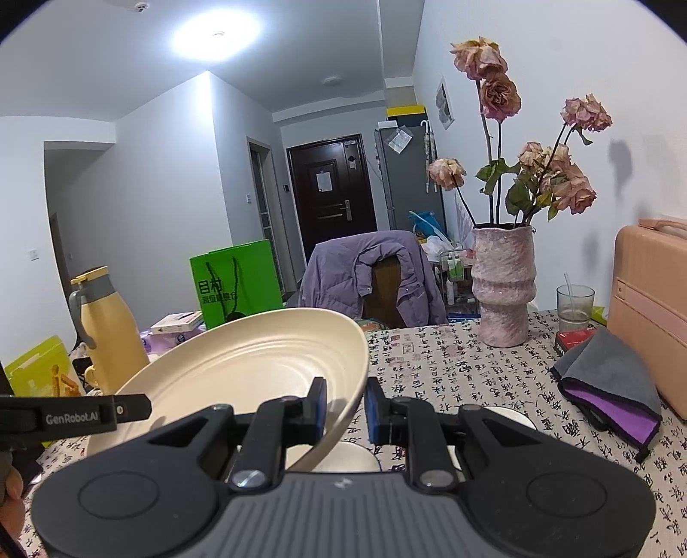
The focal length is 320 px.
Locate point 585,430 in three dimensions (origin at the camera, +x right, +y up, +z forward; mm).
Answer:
(329, -163, 321)

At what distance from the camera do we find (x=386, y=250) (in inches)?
50.60

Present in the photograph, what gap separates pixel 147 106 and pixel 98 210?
4.444 ft

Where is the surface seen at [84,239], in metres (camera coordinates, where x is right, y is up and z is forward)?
(-3.281, 0.897, 2.977)

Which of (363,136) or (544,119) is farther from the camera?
(363,136)

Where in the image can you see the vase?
(505, 283)

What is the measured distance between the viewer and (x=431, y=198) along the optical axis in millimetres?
2953

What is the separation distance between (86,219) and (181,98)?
1.919 meters

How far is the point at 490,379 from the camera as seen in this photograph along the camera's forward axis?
509 mm

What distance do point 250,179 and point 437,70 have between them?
238.0cm

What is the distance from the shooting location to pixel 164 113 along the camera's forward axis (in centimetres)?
245.7

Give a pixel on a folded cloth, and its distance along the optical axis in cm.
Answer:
(610, 382), 32.2 cm

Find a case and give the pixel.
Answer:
[653, 309]

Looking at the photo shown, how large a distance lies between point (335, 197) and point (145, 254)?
296.1 cm

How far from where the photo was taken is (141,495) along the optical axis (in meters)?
0.043

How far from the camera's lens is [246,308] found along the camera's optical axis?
0.684m

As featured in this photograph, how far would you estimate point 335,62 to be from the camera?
280.4 cm

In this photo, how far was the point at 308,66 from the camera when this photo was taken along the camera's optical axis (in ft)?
9.139

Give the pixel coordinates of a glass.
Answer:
(574, 306)

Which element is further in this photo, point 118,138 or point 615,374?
point 118,138

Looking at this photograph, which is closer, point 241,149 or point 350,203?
point 241,149
